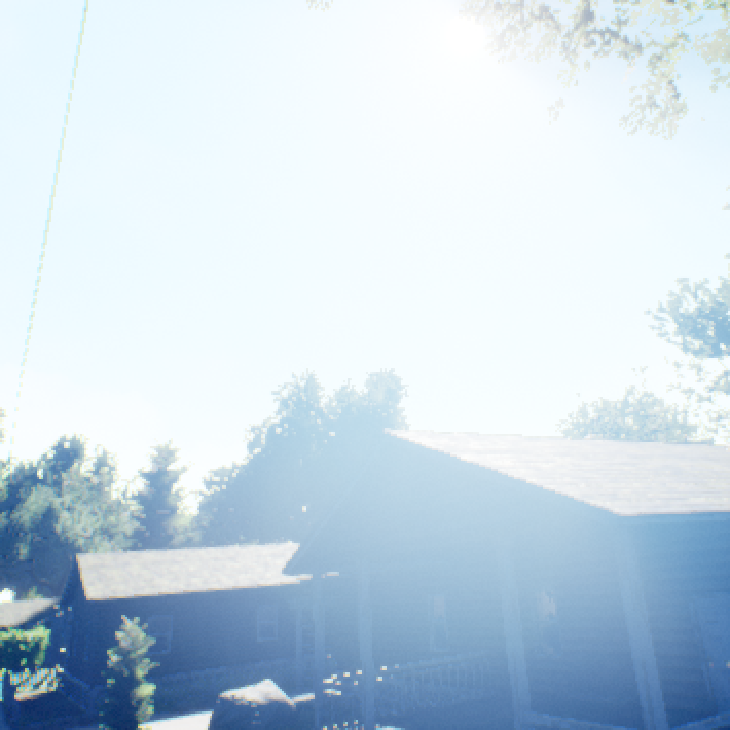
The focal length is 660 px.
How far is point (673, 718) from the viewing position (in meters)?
12.9

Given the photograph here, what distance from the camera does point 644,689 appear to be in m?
7.79

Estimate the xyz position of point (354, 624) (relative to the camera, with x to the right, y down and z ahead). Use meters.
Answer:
(-0.12, 9.52, 25.60)

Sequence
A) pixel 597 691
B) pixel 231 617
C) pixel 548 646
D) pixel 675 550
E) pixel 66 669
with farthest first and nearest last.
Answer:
1. pixel 66 669
2. pixel 231 617
3. pixel 548 646
4. pixel 597 691
5. pixel 675 550

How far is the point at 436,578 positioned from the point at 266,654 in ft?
54.0

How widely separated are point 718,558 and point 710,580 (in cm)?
49

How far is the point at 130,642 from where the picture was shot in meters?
17.6

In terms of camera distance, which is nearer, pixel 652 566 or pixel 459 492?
pixel 459 492

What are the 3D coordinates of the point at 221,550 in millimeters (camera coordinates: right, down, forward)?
(-7583, 10086, 38839)

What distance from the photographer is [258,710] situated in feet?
72.9

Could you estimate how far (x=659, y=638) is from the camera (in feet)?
43.8

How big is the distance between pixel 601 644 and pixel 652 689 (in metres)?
7.63

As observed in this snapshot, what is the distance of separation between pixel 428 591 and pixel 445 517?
33.9 feet

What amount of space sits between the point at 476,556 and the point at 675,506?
1155cm

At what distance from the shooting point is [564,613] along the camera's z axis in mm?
15818

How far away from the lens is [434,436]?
12.8 metres

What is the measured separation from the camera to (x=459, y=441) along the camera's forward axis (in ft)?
41.3

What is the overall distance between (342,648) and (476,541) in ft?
55.7

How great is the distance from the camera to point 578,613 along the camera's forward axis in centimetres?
1540

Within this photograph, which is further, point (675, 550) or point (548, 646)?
point (548, 646)

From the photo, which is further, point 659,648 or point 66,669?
point 66,669

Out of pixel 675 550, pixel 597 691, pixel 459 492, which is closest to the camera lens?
pixel 459 492

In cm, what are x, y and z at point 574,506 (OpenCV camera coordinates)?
(274, 179, 832)
